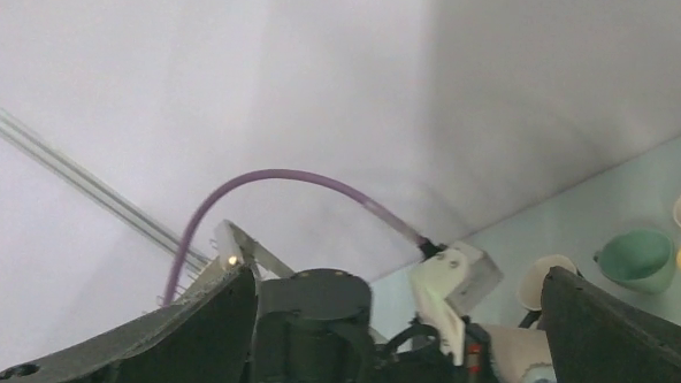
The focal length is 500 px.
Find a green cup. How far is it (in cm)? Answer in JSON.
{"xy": [634, 258], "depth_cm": 66.7}
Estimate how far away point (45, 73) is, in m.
0.864
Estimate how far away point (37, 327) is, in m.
0.838
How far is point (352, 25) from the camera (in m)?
0.746
